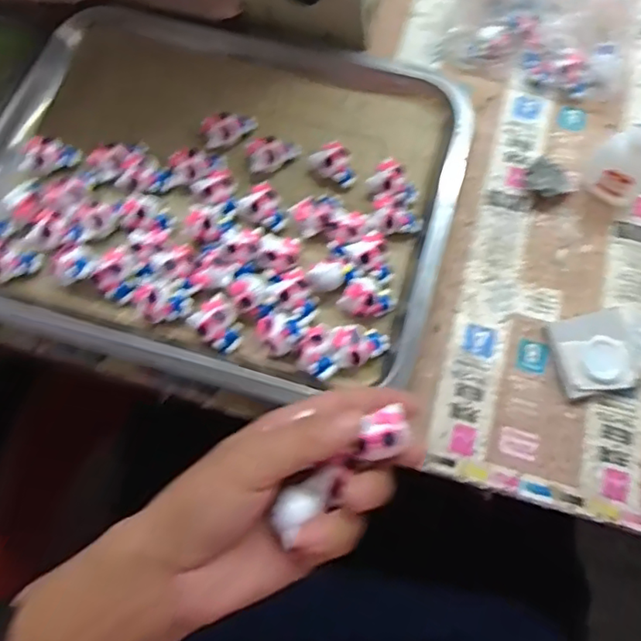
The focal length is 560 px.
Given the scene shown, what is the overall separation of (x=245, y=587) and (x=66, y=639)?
75 mm

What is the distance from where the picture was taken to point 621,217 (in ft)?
1.25

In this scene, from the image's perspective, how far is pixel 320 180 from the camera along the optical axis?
0.41m

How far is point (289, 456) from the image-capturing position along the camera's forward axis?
282mm

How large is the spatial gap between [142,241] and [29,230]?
82 mm

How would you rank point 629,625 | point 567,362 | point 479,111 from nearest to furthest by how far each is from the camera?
point 567,362 → point 479,111 → point 629,625

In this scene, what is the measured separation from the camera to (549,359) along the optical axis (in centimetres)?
36.9

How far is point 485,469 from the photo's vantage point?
1.193 feet

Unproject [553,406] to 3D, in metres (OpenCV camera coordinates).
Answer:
(0.152, 0.053, 0.365)

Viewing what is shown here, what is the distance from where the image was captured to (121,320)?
1.336ft

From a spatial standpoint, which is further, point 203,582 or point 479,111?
point 479,111

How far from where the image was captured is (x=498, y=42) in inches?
15.39

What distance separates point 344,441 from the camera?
28.1 centimetres

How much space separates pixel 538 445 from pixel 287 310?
0.18 meters

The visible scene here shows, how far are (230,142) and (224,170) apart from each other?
0.098 feet

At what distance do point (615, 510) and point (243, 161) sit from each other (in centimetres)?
33.8

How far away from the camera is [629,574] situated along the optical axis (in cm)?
89.2

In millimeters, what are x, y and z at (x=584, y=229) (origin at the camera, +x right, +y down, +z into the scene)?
(192, -65, 382)

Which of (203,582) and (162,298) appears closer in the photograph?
(203,582)

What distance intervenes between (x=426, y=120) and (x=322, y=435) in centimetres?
25.2

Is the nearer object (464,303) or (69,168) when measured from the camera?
(464,303)

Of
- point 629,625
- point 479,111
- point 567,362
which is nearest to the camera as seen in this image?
point 567,362

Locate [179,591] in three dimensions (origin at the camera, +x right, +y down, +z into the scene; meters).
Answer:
(-0.059, 0.114, 0.291)
